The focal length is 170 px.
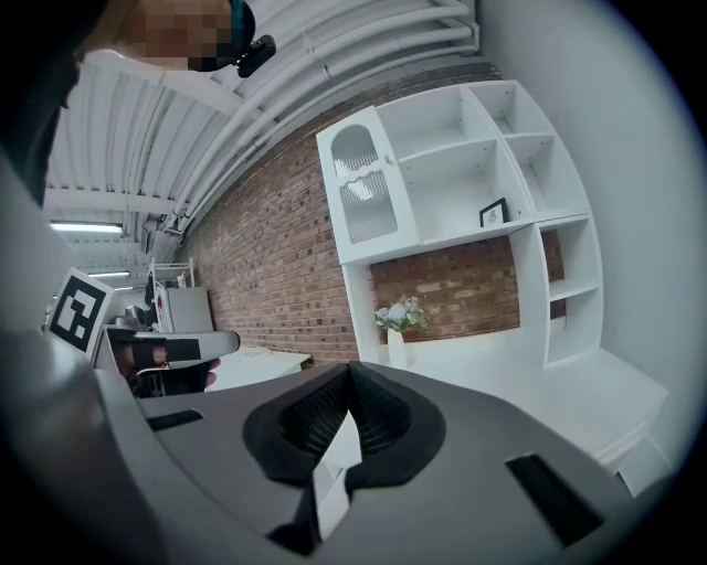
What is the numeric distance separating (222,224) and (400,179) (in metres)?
2.007

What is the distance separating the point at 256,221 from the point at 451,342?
1651mm

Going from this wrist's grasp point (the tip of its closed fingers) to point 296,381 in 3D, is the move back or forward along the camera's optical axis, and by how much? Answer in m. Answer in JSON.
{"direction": "back", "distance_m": 0.027}

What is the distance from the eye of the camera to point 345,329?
1003mm

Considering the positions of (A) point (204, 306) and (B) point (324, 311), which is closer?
(B) point (324, 311)

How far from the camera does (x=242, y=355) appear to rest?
121.3cm

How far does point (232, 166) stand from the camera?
4.025 feet

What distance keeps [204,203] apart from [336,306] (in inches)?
89.35

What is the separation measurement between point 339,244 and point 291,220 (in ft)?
2.347

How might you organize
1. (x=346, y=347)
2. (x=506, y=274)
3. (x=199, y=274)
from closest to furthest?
(x=506, y=274) < (x=346, y=347) < (x=199, y=274)

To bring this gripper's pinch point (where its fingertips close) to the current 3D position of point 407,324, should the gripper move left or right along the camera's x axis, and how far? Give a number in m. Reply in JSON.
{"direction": "right", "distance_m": 0.235}

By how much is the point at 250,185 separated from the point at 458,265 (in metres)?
1.841

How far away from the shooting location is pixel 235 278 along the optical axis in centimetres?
149.4

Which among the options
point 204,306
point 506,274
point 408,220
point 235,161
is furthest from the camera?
point 204,306

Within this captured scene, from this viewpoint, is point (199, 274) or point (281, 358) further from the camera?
point (199, 274)

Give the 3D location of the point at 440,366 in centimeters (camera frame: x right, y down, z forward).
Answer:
(38.0, 37.7, 61.1)

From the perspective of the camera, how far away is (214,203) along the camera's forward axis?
1.713 meters

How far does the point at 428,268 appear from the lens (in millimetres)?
781

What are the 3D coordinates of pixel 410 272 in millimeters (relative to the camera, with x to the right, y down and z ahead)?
(302, -33, 818)

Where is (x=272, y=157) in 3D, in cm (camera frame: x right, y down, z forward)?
(-71.2, -110.1, 122.9)

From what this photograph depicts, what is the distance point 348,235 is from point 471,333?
751 millimetres

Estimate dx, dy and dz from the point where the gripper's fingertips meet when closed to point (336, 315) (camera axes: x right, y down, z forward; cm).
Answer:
(-8.5, 17.6, 91.8)

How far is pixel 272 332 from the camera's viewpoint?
4.233ft

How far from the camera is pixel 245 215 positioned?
54.52 inches

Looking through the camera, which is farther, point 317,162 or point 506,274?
point 317,162

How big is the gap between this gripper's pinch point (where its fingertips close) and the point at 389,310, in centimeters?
58.5

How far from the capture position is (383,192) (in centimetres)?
54.1
